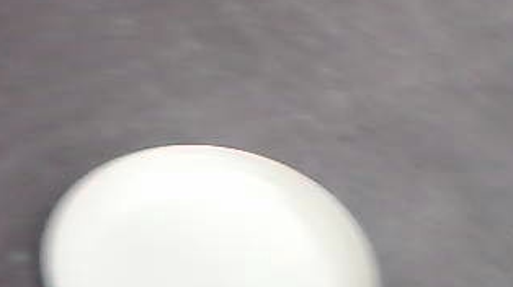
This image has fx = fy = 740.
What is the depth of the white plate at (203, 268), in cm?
48.2
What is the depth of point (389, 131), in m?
0.638
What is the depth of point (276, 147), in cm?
59.1
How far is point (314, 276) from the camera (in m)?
0.511
